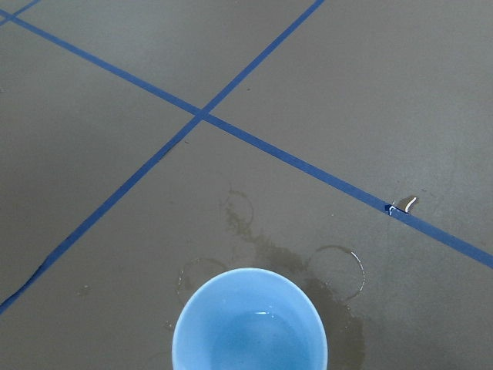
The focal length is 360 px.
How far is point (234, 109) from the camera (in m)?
0.38
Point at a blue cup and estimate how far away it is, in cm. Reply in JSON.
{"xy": [249, 320], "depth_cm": 24.6}
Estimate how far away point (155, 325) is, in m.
0.27
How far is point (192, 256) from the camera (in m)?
0.29
